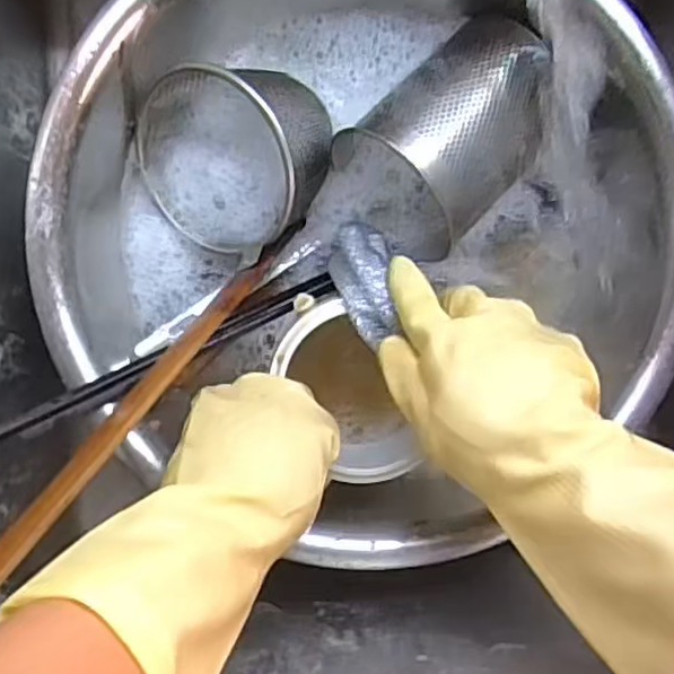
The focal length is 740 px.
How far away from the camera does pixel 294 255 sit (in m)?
0.57

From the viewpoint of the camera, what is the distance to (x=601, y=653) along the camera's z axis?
0.33 meters

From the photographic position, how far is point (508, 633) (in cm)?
45.0

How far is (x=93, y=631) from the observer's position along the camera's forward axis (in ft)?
0.89

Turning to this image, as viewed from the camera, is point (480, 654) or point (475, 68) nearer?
point (480, 654)

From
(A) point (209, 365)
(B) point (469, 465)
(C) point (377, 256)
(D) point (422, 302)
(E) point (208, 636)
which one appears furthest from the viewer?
(A) point (209, 365)

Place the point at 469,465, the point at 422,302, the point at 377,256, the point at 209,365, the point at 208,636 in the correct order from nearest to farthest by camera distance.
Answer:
the point at 208,636, the point at 469,465, the point at 422,302, the point at 377,256, the point at 209,365

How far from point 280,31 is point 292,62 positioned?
0.091ft

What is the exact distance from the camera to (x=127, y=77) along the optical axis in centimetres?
52.8

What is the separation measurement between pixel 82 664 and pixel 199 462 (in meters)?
0.15

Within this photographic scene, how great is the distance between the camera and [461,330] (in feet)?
1.37

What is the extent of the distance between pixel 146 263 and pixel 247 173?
106 millimetres

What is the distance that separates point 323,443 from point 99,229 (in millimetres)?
246

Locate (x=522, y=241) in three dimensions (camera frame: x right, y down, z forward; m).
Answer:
(0.148, -0.077, 0.595)

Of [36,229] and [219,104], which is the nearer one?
[36,229]

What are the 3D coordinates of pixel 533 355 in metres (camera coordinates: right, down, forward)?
(0.108, 0.010, 0.408)

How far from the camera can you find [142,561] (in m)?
0.31

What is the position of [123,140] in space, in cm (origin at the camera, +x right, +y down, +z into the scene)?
(-15.8, -14.5, 54.8)

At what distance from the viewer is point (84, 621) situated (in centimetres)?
27.5

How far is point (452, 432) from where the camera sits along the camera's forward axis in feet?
1.30

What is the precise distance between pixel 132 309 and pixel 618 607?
15.60 inches

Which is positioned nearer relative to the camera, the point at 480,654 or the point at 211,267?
the point at 480,654

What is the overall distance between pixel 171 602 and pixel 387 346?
0.664 ft
